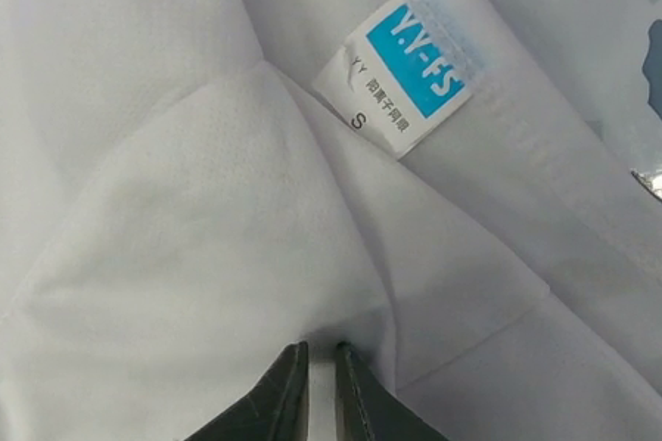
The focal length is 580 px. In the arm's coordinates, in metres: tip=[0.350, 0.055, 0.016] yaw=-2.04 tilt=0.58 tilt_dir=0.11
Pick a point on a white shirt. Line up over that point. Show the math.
White shirt: pixel (136, 223)
Where the gripper would land: (325, 352)
Gap right in the picture ≈ -0.050 m
Gap up in the picture ≈ 0.032 m
Picture right, in the arm's axes = (cos(yaw), sin(yaw)) = (cos(-2.04), sin(-2.04)) = (-0.452, -0.892)
Picture up, in the arm's axes = (-sin(yaw), cos(yaw)) = (0.892, -0.452)
Move = gap right · picture right + gap up · picture up = -0.050 · (-0.452, -0.892) + 0.032 · (0.892, -0.452) = (0.051, 0.030) m
Target = tip + move = (0.350, 0.055) + (0.051, 0.030) = (0.401, 0.085) m
Distance to move = √(0.051² + 0.030²) = 0.059 m
Lined up already (within 0.02 m)? 0.059 ≥ 0.02, so no
